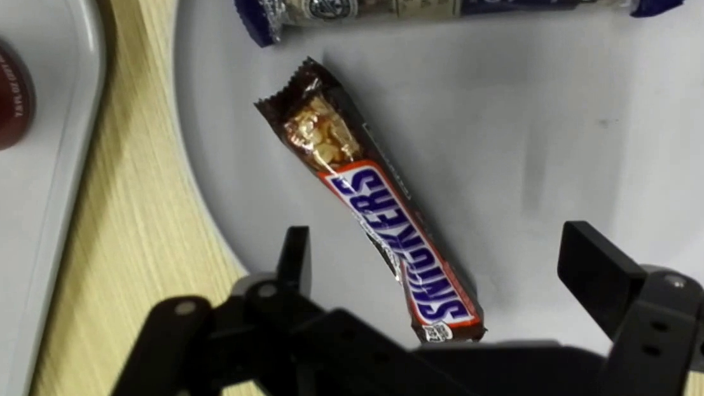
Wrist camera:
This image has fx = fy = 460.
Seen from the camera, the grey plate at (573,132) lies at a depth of 0.185 m.
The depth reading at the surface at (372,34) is 0.186 m.
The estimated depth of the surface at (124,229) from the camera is 0.242 m.
